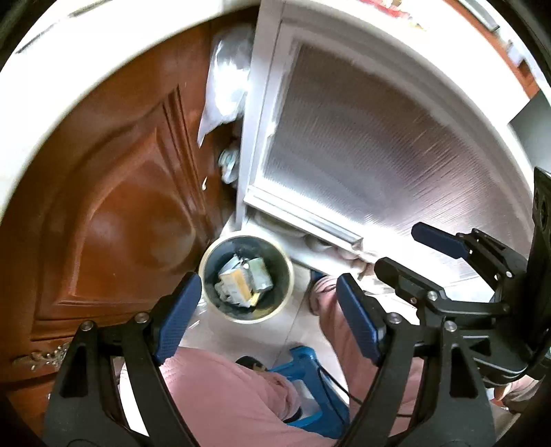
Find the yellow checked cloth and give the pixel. no yellow checked cloth in this image
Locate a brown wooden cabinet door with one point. <114, 213>
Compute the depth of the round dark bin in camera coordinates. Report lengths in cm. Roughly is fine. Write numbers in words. fifty-nine centimetres
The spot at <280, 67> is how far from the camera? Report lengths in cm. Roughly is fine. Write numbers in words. fifteen centimetres
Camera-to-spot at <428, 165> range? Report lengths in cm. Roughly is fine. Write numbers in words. seventeen centimetres
